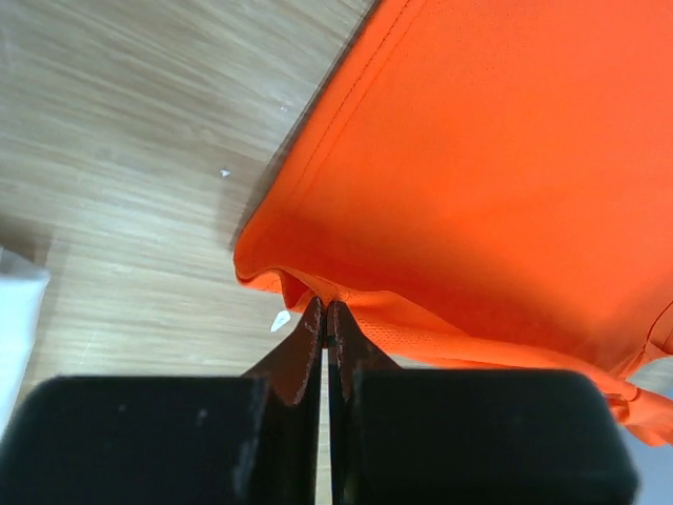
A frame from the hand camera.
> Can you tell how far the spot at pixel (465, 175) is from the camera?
around 239mm
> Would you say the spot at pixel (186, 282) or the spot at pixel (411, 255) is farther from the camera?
the spot at pixel (411, 255)
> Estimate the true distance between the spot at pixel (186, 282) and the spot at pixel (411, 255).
around 133mm
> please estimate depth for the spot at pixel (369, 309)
around 233mm
